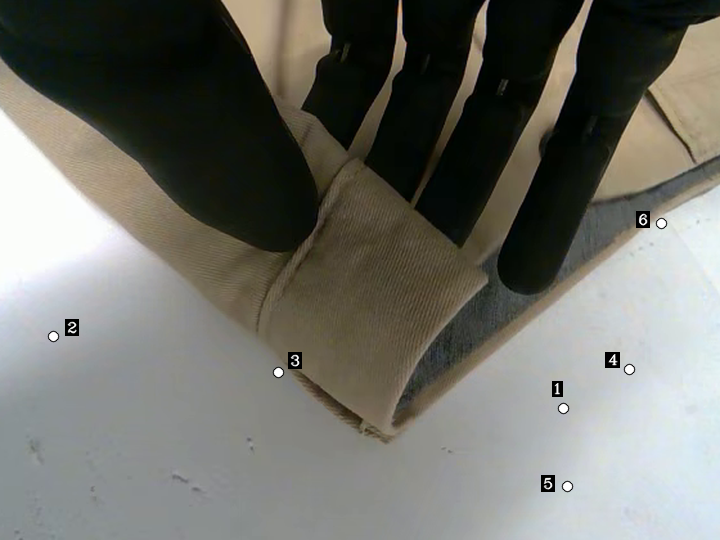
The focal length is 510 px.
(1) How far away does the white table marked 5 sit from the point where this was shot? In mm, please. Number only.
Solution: 144
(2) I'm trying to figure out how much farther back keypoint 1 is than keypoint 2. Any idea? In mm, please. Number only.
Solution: 32
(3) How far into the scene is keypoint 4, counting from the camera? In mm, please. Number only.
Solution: 167
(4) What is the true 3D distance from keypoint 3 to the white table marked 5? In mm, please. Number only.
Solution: 90
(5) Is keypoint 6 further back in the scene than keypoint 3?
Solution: Yep
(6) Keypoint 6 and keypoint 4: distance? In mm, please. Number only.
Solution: 70
